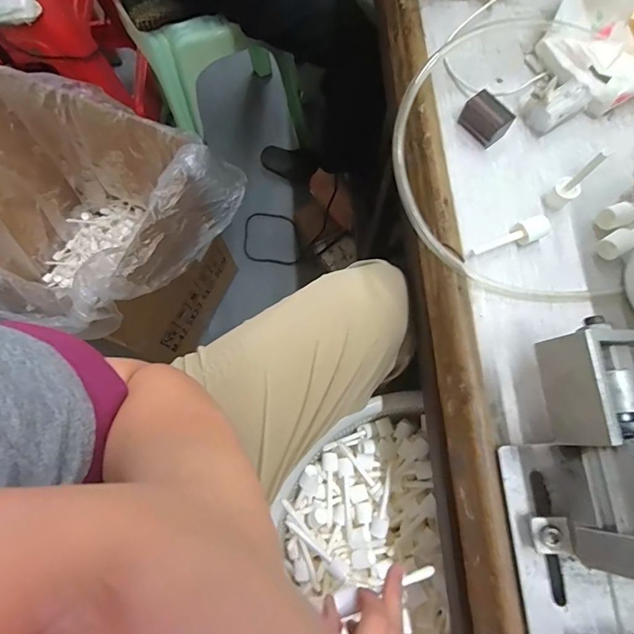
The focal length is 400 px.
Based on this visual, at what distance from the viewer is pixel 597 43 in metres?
0.340

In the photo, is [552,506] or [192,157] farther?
[192,157]

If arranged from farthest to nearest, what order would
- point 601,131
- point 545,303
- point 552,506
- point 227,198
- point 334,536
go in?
point 227,198
point 334,536
point 601,131
point 545,303
point 552,506

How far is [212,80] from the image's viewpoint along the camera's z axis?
122.1cm

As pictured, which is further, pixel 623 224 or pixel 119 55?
pixel 119 55

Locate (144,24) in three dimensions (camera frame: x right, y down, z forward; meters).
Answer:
(-0.320, -0.544, 0.748)

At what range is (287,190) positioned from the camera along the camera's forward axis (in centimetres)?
113.6

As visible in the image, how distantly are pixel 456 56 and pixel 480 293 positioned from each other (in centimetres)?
23.5

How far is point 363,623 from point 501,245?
0.955ft

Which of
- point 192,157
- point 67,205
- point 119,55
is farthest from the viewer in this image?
point 119,55

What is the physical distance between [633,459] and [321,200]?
920 millimetres

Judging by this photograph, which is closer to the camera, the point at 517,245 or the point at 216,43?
the point at 517,245

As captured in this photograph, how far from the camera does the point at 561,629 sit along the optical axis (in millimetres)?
244

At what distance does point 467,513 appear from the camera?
0.986ft

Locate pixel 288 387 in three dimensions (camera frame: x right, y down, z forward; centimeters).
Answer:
(-2.6, 6.5, 36.9)

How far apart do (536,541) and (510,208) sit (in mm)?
254

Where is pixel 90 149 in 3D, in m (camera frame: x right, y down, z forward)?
(-0.427, -0.316, 0.758)

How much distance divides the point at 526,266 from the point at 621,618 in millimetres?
237

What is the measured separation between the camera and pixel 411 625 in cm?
39.7

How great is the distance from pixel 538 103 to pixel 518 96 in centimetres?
2.9

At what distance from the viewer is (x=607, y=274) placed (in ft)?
1.070

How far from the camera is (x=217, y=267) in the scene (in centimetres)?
94.0

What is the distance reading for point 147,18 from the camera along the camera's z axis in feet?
2.443
